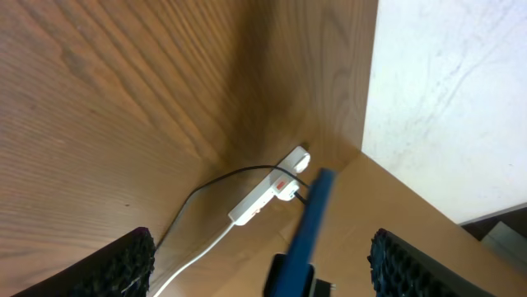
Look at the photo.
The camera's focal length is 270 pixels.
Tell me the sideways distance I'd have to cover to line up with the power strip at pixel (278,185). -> Right 2.5 centimeters.
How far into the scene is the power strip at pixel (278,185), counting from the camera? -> 51.7 centimeters.
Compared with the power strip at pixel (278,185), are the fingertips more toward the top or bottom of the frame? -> Bottom.
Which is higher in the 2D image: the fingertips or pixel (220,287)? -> The fingertips.
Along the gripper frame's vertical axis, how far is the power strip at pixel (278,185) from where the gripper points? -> Down 21.8 centimeters.
